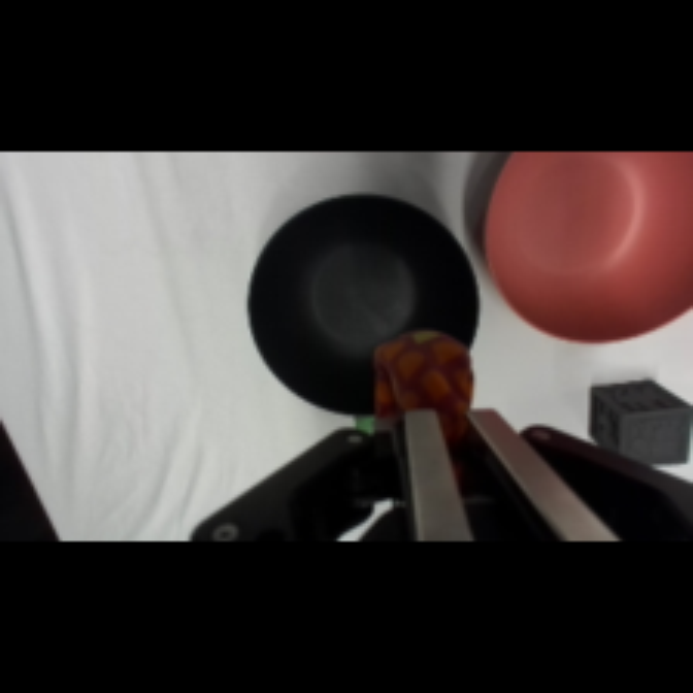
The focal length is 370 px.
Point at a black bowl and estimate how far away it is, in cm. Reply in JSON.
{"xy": [344, 276], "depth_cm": 33.4}
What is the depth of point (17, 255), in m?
0.351
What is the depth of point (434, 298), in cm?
32.2
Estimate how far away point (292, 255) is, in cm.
30.4
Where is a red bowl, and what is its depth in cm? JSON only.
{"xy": [586, 245], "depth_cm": 31.0}
